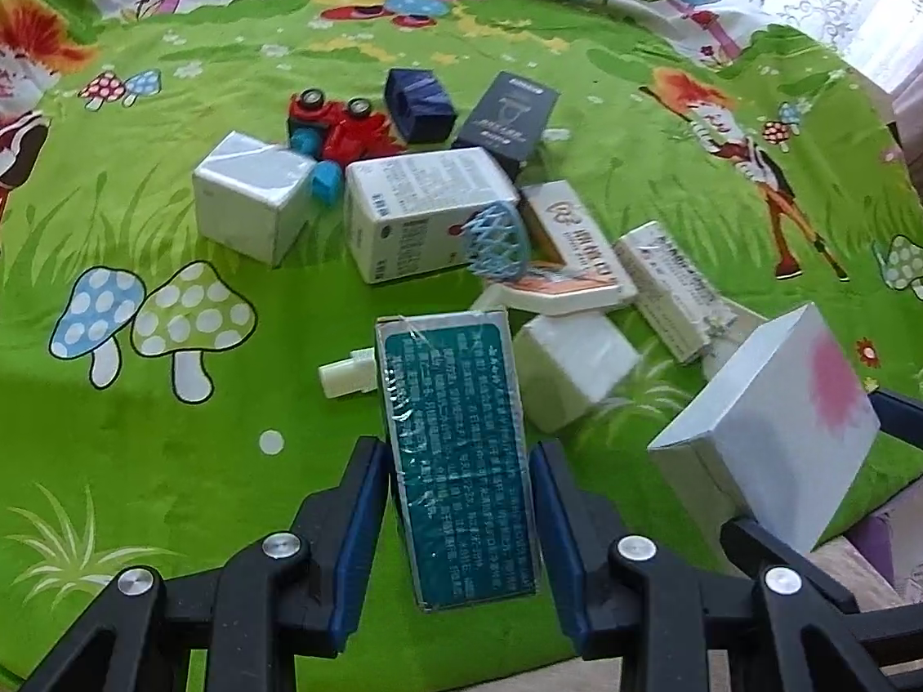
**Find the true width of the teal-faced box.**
1.1 inches

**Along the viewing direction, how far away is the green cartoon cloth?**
16.5 inches

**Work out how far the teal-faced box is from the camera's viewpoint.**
4.4 inches

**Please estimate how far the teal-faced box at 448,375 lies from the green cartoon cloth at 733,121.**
18.3 inches

